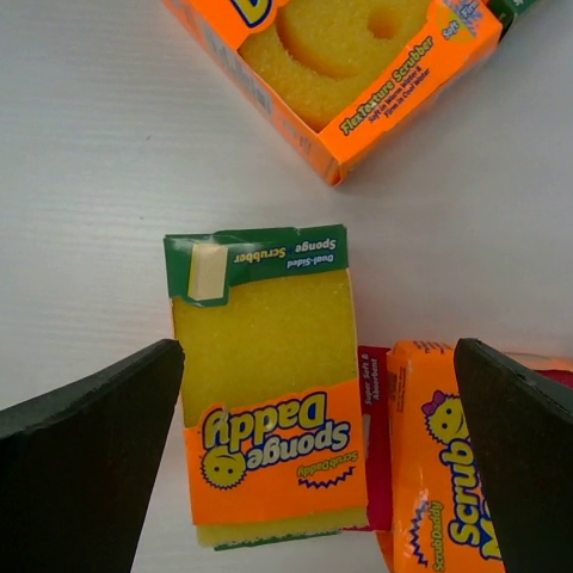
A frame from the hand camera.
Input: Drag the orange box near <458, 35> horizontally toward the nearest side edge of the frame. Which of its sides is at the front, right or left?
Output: Right
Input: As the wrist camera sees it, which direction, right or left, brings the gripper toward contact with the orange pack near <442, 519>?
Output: Right
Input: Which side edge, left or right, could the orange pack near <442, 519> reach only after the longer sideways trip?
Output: Left
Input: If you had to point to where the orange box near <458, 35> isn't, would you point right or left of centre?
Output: Left
